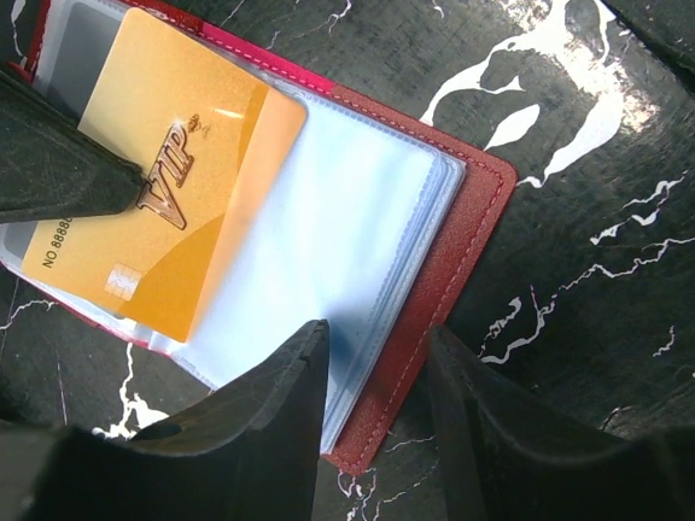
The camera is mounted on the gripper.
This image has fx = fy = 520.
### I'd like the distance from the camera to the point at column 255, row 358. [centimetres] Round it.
~17 centimetres.

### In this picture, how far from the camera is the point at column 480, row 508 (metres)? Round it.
~0.07 metres.

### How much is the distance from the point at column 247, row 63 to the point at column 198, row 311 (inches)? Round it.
~3 inches.

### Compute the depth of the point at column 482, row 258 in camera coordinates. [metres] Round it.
~0.14 metres.

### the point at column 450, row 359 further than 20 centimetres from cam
No.

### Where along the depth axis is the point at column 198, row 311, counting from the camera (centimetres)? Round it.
~17 centimetres.

